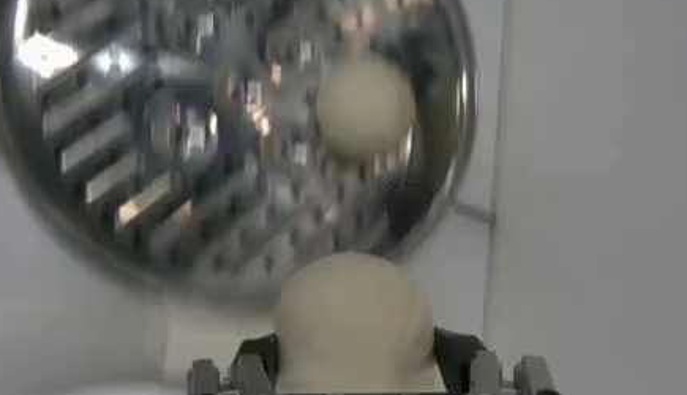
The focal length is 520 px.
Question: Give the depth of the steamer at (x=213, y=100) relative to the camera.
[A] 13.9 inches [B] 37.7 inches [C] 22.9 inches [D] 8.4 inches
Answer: [A] 13.9 inches

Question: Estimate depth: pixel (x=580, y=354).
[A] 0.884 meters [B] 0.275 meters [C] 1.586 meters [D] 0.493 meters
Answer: [D] 0.493 meters

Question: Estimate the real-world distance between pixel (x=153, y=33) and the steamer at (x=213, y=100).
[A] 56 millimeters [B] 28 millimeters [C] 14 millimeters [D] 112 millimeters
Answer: [A] 56 millimeters

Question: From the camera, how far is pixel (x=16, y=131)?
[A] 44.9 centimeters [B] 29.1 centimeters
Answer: [B] 29.1 centimeters

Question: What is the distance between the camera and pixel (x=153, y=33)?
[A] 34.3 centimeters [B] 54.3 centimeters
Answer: [A] 34.3 centimeters

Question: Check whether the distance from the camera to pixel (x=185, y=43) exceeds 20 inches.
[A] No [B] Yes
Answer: [A] No

